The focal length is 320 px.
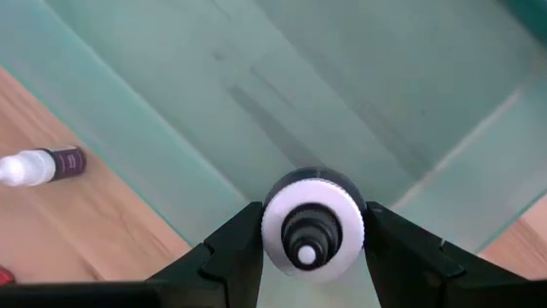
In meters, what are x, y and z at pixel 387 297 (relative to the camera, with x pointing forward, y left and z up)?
(0.082, -0.030, -0.038)

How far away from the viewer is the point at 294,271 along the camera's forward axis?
0.288 ft

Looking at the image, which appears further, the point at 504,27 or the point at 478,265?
the point at 504,27

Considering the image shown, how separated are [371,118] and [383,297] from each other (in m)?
0.093

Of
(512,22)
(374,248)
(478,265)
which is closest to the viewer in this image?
(478,265)

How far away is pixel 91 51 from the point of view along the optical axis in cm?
16.7

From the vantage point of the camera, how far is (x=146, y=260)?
17.8cm

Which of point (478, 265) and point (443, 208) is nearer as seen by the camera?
point (478, 265)

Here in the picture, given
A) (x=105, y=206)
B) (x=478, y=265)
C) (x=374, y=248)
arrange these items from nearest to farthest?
(x=478, y=265) < (x=374, y=248) < (x=105, y=206)

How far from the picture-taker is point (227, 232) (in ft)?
0.264

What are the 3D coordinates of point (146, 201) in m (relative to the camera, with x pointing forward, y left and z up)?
(0.174, 0.069, -0.026)

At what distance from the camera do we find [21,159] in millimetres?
143

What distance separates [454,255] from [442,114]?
10.5 cm

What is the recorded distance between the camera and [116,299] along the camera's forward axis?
0.115ft

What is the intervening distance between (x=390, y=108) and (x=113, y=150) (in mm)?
146

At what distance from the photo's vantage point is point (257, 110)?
0.531 feet

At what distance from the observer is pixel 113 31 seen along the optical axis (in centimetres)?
16.5

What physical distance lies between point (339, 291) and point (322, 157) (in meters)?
0.073

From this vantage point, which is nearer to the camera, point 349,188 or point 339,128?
point 349,188

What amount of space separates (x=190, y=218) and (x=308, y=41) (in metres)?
0.110

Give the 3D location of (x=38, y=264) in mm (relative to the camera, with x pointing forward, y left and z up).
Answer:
(185, 135, -64)

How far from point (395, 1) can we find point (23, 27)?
18.9 centimetres

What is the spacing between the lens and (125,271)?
0.180m
